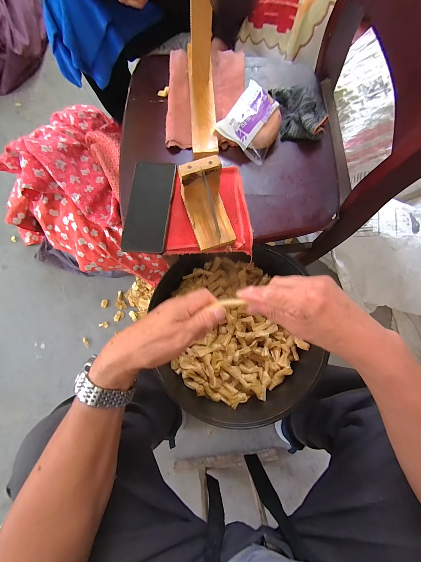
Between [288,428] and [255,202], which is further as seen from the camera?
[288,428]

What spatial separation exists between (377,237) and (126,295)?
0.766 metres

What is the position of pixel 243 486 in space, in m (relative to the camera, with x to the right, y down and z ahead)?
(0.095, 0.589, 0.626)

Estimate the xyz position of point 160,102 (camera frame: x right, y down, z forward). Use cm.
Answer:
(-9.9, -35.9, 43.8)

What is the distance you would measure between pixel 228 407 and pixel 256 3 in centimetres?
91.2

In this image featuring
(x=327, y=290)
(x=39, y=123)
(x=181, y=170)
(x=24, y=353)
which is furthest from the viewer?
(x=39, y=123)

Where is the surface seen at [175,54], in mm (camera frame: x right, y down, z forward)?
(-73, -468, 452)

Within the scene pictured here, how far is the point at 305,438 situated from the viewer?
0.545m

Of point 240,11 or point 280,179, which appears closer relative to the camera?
point 280,179

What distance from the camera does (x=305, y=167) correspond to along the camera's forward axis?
0.403 m

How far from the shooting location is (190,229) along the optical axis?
0.375 m

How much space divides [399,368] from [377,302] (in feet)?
1.821

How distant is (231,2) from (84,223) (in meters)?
0.641

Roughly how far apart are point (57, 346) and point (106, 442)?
2.232 feet

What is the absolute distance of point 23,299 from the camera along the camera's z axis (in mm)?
797

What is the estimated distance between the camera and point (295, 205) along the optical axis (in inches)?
15.11

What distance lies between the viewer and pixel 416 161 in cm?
26.0

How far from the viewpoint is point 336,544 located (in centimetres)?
29.8

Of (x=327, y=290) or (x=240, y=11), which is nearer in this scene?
(x=327, y=290)

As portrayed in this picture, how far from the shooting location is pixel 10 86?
103.7 cm

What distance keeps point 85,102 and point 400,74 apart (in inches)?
49.14

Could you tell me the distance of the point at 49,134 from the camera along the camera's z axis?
593mm

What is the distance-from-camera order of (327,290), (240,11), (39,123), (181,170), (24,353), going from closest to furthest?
(327,290) < (181,170) < (240,11) < (24,353) < (39,123)
